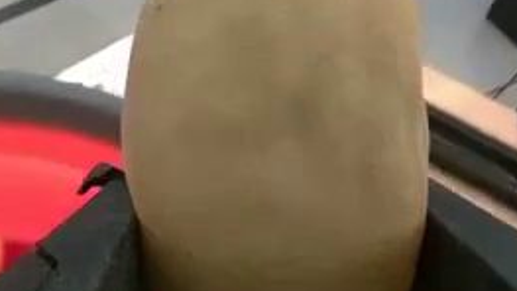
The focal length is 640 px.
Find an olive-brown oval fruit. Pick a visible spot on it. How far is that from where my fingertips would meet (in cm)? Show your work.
Where the fingertips would meet: pixel (272, 192), depth ≈ 11.0 cm
Olive-brown oval fruit: pixel (278, 124), depth ≈ 8.6 cm
Forward = object depth − fingertip depth = 8.6 − 11.0 = -2.4 cm
Right of the fingertips ≈ -0.1 cm
Down from the fingertips ≈ -1.3 cm
Total distance = √(forward² + right² + down²) = √((-2.4)² + (-0.1)² + (-1.3)²) = 2.7 cm
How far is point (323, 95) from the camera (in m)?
0.085
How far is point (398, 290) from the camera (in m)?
0.090
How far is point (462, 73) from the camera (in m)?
2.623
